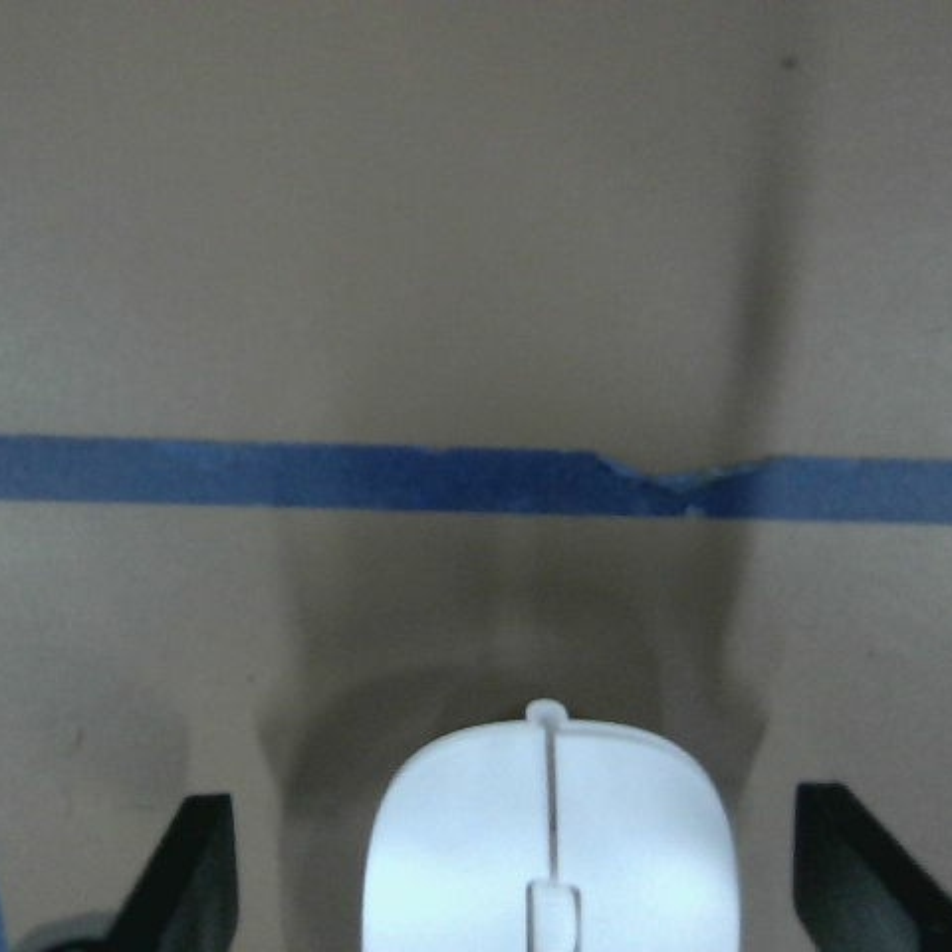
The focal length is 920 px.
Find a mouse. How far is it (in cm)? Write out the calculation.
Location: (548, 832)
Opposite edges: (373, 826), (728, 826)
Size in pixels = 728 - 373 = 355 px
Actual size ~ 5.2 cm
Distance from the camera = focal length * actual size / size in pixels = 920 * 5.2 / 355 = 13.5 cm
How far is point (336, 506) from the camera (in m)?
0.133
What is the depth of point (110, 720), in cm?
14.8
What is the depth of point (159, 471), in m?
0.131
